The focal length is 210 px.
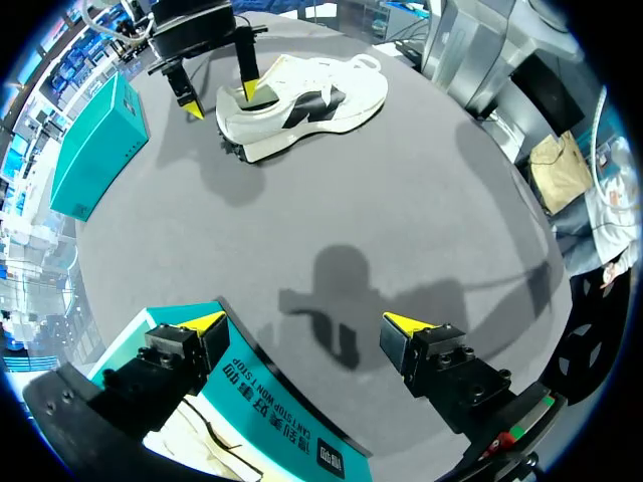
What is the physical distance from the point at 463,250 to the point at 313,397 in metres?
0.31

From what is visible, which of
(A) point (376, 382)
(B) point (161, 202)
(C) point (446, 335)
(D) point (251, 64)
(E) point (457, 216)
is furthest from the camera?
(B) point (161, 202)

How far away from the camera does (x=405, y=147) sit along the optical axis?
0.30 metres

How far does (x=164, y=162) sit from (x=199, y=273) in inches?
9.60

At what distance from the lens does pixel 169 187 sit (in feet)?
1.01

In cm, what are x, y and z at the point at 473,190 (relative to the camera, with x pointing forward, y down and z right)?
(28.7, -8.7, 27.5)

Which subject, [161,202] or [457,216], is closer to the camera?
[457,216]

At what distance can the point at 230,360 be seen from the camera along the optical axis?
0.19 metres

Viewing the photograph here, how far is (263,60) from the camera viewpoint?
371 millimetres

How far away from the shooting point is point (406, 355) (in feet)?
0.24

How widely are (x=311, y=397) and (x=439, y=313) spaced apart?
21.5 centimetres

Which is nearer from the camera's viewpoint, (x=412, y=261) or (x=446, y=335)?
(x=446, y=335)

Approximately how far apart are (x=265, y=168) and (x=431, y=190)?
25.8 cm

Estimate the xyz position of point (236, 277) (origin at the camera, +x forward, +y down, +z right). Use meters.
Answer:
(0.275, 0.051, -0.107)

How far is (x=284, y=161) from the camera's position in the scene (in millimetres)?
306

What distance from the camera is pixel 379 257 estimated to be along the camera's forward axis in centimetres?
27.3

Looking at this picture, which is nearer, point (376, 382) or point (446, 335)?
point (446, 335)

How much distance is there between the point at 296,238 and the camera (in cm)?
28.2

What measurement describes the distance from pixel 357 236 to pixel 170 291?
0.975 ft

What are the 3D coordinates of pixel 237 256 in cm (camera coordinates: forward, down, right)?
(28.0, 2.2, -10.7)

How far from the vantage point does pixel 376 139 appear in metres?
0.31

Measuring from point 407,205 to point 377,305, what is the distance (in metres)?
0.15

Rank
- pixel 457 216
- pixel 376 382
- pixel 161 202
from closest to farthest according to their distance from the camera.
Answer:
pixel 376 382 < pixel 457 216 < pixel 161 202
